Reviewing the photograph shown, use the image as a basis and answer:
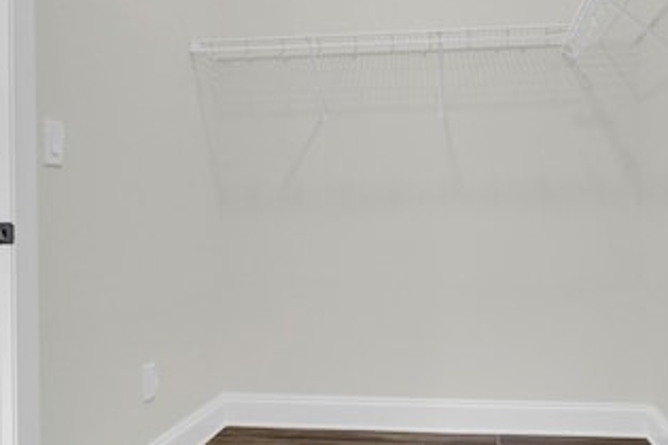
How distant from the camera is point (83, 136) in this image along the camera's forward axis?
2288mm

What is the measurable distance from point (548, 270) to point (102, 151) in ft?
6.00

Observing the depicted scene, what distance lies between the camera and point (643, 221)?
3.31 metres

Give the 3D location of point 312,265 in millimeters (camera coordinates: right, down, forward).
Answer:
(-89, 181, 3528)

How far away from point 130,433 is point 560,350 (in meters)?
1.72

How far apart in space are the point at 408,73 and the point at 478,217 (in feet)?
2.12

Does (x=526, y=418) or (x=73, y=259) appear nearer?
(x=73, y=259)

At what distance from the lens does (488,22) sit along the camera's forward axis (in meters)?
3.47

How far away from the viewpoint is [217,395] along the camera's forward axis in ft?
11.4

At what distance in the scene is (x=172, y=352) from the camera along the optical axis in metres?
2.96

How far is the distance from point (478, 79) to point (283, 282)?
3.73 feet

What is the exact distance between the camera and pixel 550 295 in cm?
339

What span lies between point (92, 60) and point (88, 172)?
1.04 ft

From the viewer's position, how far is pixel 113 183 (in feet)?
8.14

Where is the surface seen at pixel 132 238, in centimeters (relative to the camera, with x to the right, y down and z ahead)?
(-62, 5, 261)

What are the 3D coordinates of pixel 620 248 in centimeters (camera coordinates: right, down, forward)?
(111, 11, 336)

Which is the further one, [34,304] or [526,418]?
[526,418]

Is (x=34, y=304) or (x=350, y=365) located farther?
(x=350, y=365)

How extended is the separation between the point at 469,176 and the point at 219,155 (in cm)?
103

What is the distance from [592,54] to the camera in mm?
3393

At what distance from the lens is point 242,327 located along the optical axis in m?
3.57
